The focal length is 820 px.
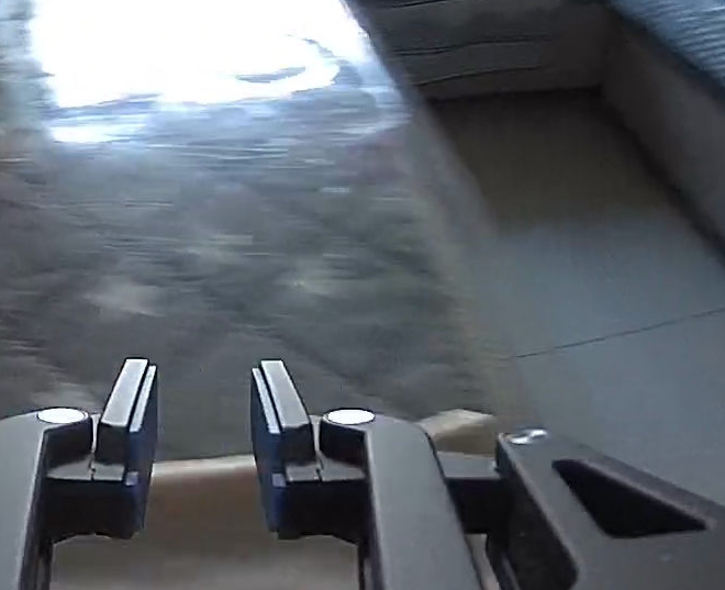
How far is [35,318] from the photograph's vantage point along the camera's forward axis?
0.259m

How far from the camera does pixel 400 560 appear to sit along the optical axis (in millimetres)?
71

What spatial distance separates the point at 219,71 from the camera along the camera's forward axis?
391 mm

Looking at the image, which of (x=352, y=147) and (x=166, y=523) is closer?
(x=166, y=523)

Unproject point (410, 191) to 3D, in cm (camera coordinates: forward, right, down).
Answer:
(33.4, 2.0, -4.2)

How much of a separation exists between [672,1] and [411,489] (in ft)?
5.059

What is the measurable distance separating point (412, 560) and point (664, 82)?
1.563 meters

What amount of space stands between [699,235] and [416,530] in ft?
4.988

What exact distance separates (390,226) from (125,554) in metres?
0.177

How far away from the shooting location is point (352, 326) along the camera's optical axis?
275mm

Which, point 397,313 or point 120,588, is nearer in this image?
point 120,588

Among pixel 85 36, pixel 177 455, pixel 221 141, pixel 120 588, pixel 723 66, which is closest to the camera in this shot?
pixel 120 588

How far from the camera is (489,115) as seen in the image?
1.684 m

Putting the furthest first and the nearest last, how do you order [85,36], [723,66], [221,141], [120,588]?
1. [723,66]
2. [85,36]
3. [221,141]
4. [120,588]

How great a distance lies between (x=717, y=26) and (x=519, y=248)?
54.5 centimetres

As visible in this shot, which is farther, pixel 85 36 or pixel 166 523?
pixel 85 36

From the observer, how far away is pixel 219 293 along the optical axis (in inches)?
10.97

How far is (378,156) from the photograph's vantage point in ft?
1.149

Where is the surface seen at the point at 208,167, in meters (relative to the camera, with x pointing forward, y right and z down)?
(0.333, -0.064, -0.053)

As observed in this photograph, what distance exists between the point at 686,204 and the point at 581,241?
282 mm

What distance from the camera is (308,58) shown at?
1.343ft

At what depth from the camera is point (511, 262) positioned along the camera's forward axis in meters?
1.348

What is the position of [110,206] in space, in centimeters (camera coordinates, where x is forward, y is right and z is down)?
(30.7, -9.8, -3.4)
